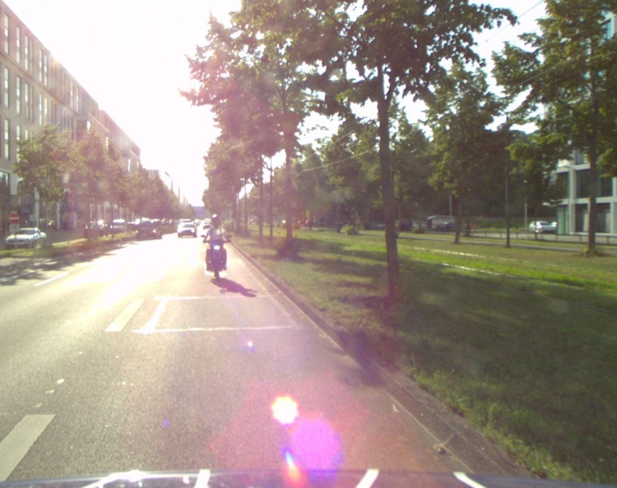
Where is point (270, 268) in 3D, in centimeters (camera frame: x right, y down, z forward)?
(-129, 73, 1490)

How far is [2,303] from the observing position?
9.80m

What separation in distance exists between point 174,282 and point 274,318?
5.69m

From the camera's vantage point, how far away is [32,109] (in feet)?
182

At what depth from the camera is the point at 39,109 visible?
57797mm

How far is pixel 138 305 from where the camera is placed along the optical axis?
9.56m

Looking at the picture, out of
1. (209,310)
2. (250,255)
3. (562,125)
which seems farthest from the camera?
(562,125)

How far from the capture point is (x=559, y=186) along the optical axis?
42232 millimetres

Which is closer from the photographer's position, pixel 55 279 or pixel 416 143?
pixel 55 279

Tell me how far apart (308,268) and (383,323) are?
742cm

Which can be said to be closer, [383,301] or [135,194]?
[383,301]

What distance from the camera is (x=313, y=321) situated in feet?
25.0

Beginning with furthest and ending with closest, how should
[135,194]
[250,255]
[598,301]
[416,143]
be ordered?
[135,194], [416,143], [250,255], [598,301]

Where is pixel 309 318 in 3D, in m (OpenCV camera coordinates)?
(-0.07, 1.13, 7.86)

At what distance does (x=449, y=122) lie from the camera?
2927 cm

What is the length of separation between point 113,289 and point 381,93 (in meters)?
8.07

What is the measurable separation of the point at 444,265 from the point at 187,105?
10.5 meters

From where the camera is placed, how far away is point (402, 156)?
37.1m

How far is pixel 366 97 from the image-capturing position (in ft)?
23.9

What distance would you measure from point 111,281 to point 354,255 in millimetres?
11437

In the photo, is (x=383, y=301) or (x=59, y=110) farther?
(x=59, y=110)

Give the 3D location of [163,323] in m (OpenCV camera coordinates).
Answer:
(-2.46, 1.33, 7.99)

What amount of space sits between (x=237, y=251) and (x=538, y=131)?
45.8ft
